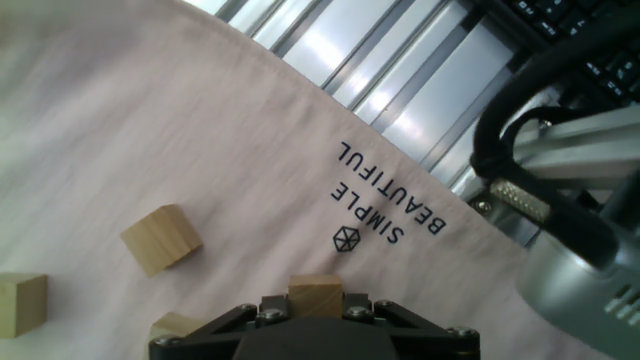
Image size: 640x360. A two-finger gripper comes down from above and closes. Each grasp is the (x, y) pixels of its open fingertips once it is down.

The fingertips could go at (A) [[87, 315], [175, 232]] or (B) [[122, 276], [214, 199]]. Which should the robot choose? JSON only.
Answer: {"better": "B", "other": "finger_hits_object"}

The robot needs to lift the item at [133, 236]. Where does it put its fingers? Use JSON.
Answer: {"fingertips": [[131, 261], [204, 213]]}

